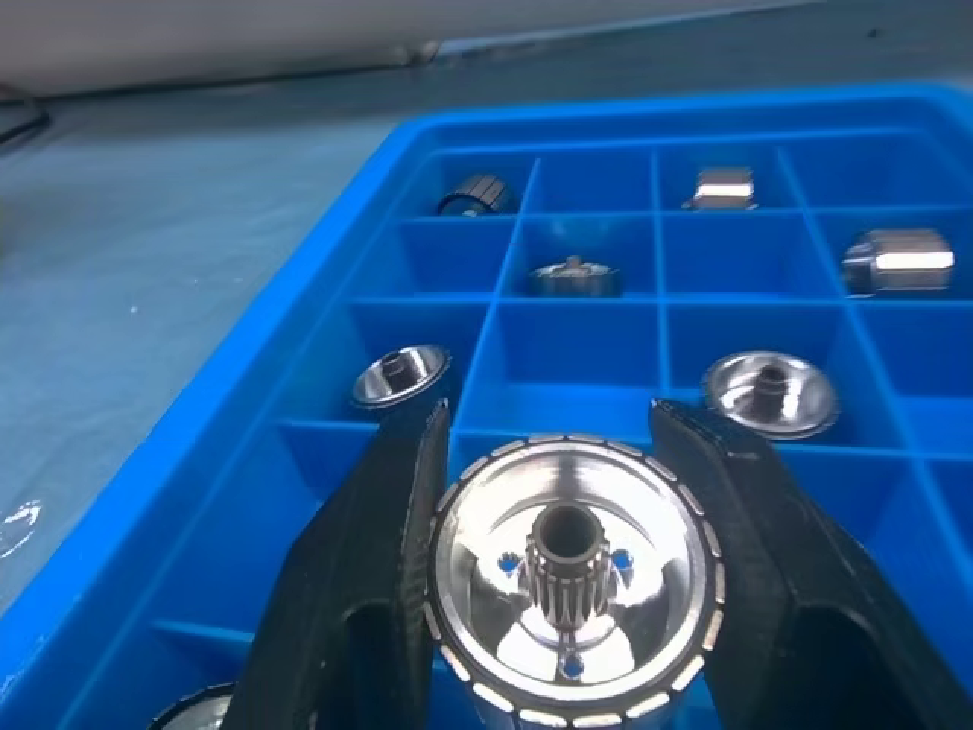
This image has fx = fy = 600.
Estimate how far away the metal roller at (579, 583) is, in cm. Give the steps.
Physical size ≈ 3.7 cm
Edge pixels: (427, 583), (724, 583)
Size in the image = 724 − 427 = 297 px
Distance = focal length × physical size / size in the image = 600 × 3.7 / 297 = 7.5 cm
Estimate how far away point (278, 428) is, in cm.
15.6
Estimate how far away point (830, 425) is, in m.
0.147
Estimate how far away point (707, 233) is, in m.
0.207
